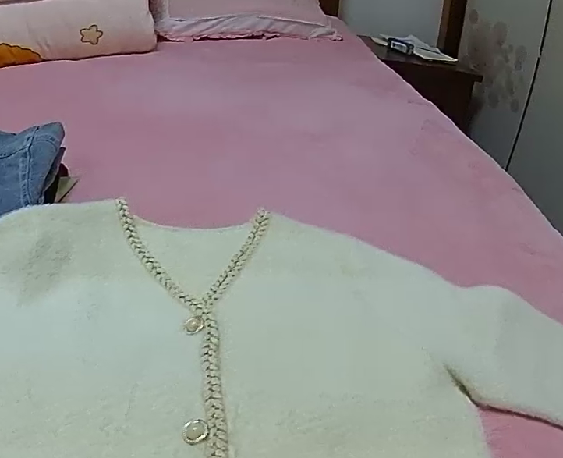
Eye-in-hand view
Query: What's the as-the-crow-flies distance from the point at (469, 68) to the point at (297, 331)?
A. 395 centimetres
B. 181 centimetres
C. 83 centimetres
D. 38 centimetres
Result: B
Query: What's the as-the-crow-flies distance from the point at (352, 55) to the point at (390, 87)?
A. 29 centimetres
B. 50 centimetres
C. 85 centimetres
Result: A
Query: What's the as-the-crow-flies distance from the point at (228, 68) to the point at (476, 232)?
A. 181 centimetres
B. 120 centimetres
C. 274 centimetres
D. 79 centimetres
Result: D
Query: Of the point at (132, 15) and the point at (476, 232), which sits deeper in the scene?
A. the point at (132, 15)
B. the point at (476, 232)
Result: A
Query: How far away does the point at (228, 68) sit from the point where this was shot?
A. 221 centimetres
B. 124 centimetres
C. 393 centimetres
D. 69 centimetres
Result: B
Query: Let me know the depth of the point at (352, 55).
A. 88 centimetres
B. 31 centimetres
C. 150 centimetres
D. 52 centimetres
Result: C
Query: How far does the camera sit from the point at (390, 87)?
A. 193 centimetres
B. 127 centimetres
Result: B
